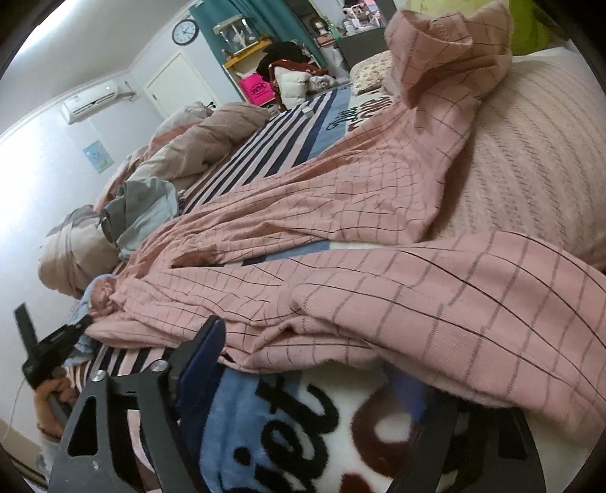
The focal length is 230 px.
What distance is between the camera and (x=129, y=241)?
21.40 inches

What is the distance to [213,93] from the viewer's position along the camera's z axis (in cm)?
245.0

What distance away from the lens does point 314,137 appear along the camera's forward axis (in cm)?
46.2

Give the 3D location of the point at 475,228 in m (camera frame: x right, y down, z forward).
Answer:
(0.085, -0.014, 0.088)

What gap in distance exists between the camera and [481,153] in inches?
3.36

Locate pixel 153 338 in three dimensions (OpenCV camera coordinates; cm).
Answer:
(-15.5, 8.7, 20.6)

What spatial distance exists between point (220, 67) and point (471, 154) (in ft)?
10.999

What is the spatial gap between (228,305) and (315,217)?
11.4cm

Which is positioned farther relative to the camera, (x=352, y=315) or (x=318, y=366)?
(x=318, y=366)

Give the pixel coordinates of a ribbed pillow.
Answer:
(530,152)

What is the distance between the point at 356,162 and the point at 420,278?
0.725ft

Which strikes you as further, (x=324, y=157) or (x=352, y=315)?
(x=324, y=157)

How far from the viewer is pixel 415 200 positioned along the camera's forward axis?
15.4 cm

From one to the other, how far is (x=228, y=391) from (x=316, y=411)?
0.067m

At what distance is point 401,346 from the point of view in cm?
6.7

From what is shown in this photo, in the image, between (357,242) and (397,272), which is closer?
(397,272)

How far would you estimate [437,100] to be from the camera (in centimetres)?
9.9

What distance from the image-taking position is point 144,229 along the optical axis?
0.547 m
